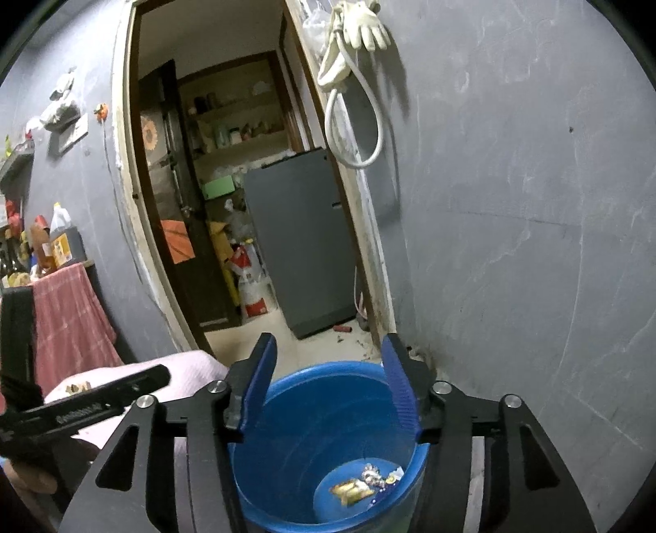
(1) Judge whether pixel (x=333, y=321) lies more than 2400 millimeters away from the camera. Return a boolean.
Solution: false
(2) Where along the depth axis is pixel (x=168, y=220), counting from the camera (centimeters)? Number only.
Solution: 136.1
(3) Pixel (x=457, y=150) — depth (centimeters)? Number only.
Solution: 43.1
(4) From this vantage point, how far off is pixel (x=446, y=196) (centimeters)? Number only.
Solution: 53.0
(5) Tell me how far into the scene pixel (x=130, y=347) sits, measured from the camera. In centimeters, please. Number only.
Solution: 69.2
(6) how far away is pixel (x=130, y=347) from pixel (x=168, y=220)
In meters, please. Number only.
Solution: 0.948
